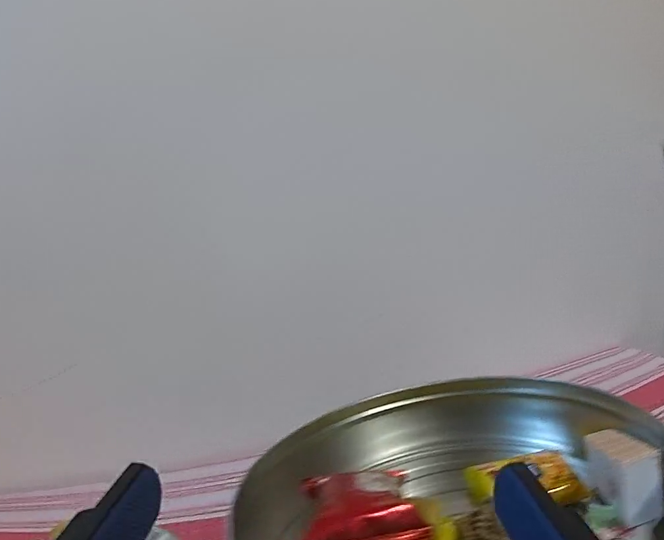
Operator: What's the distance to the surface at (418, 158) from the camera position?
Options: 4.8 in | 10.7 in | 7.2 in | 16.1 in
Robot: 16.1 in
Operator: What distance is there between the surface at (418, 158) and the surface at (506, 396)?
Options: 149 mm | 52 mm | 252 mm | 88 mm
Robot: 252 mm
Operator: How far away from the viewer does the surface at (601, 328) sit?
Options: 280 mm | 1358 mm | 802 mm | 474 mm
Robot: 474 mm
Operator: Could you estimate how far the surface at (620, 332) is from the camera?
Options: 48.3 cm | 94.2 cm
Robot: 48.3 cm
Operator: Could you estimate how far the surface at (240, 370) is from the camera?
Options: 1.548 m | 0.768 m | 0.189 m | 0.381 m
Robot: 0.381 m
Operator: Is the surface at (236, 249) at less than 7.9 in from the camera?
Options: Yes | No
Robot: No
